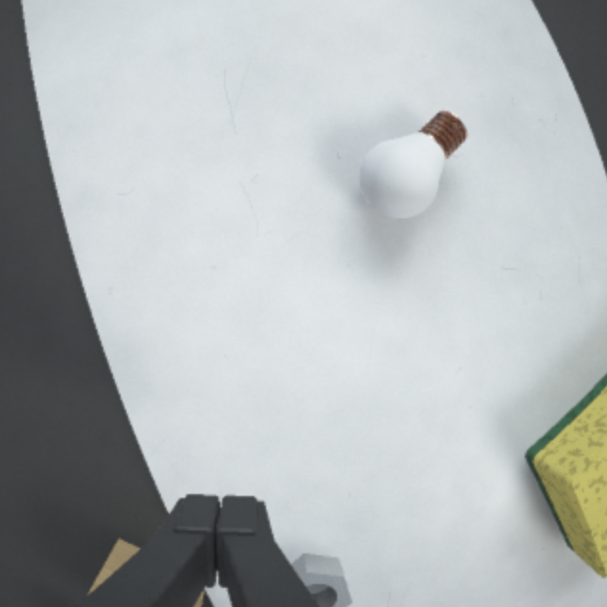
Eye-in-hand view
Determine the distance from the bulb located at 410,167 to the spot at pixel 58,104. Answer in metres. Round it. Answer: 0.13 m
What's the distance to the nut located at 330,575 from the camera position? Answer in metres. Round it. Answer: 0.15 m
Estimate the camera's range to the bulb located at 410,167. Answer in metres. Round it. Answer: 0.13 m
